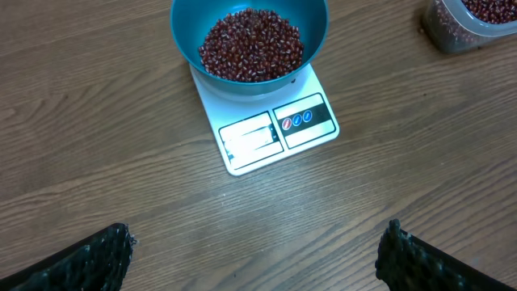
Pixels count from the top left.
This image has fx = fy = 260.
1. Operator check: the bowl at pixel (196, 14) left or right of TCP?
left
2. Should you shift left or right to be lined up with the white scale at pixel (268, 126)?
right
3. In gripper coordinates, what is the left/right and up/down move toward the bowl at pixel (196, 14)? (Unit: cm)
7.5 cm left and 7.5 cm up
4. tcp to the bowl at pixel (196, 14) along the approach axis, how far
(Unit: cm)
27.8 cm
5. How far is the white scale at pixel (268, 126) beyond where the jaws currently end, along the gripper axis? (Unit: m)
0.237 m
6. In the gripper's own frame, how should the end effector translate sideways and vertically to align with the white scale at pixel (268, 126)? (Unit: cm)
1.1 cm right and 5.1 cm down
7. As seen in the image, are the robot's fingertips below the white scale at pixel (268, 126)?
yes
